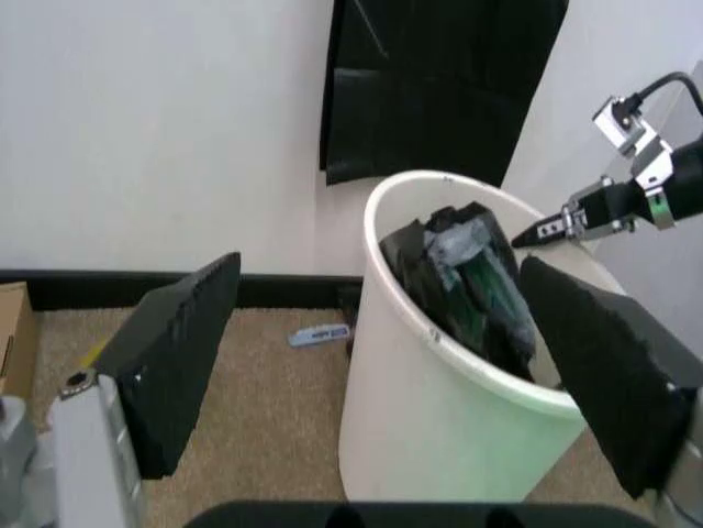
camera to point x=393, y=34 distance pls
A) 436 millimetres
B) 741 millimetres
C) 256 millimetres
A
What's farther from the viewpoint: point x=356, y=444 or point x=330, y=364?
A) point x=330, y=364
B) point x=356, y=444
A
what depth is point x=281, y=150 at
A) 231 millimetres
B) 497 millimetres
B
